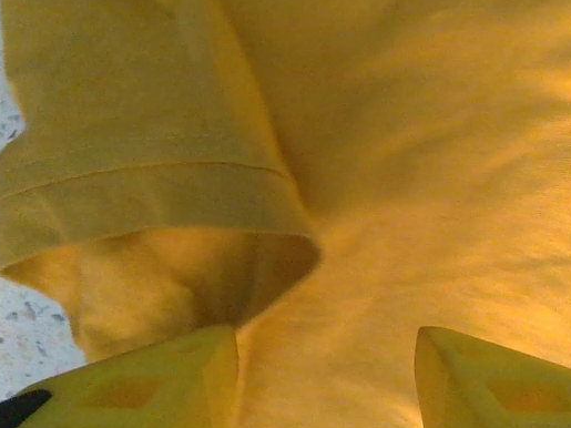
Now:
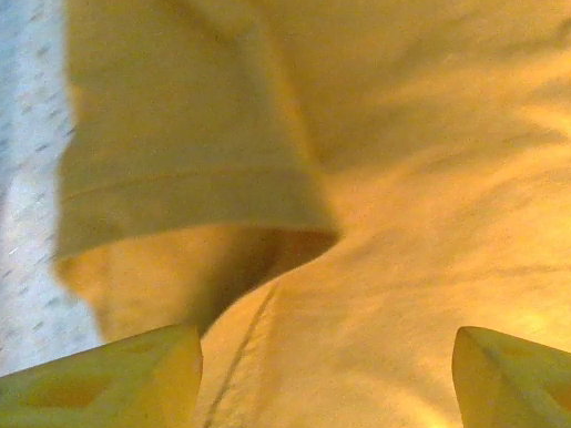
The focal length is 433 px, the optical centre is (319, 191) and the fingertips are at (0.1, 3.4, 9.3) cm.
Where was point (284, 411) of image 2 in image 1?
[269, 421]
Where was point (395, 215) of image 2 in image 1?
[385, 204]
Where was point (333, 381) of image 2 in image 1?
[318, 390]
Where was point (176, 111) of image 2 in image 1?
[113, 100]
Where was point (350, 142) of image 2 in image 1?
[328, 121]
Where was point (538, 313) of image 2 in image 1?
[550, 311]
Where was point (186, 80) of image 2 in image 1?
[124, 62]
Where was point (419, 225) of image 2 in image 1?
[414, 215]
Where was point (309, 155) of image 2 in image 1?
[273, 143]
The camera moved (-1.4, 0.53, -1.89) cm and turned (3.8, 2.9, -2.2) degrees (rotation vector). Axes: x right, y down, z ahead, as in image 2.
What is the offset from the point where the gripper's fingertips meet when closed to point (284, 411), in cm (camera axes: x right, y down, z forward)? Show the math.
In image 1: (269, 421)
Lens distortion: small
Corrected for the turn = (269, 421) rotated by (-3.8, -2.9, 2.2) degrees = (234, 459)
Parallax in x = 234 - 284 = -50 px
Pixels from centre = 234 - 319 = -85 px
Depth = (focal length × move right - pixels from centre × move ahead) / parallax = (433 × (-1.4) - (-85) × (-1.89)) / (-50) = (-606.2 - 160.65) / (-50) = -766.85 / (-50) = 15.3 cm
Right of the camera = (x - centre x) × depth / focal length = (284 - 319) × 15.3 / 433 = -1.2 cm
Down from the camera = (y - centre y) × depth / focal length = (411 - 191) × 15.3 / 433 = 7.8 cm
Offset = (right, down, depth) - fingertips = (-1.2, 7.8, 15.3) - (0.1, 3.4, 9.3) = (-1.3, 4.4, 6.0) cm
Is that point where the fingertips would close? no
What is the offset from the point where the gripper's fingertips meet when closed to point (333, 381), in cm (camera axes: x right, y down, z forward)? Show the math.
In image 1: (318, 390)
Lens distortion: small
Corrected for the turn = (318, 390) rotated by (-3.8, -2.9, 2.2) degrees = (287, 426)
Parallax in x = 287 - 333 = -46 px
Pixels from centre = 287 - 319 = -32 px
Depth = (focal length × move right - pixels from centre × move ahead) / parallax = (433 × (-1.4) - (-32) × (-1.89)) / (-46) = (-606.2 - 60.48) / (-46) = -666.68 / (-46) = 14.5 cm
Right of the camera = (x - centre x) × depth / focal length = (333 - 319) × 14.5 / 433 = 0.5 cm
Down from the camera = (y - centre y) × depth / focal length = (381 - 191) × 14.5 / 433 = 6.4 cm
Offset = (right, down, depth) - fingertips = (0.5, 6.4, 14.5) - (0.1, 3.4, 9.3) = (0.4, 3.0, 5.2) cm
Is that point where the fingertips would close? no
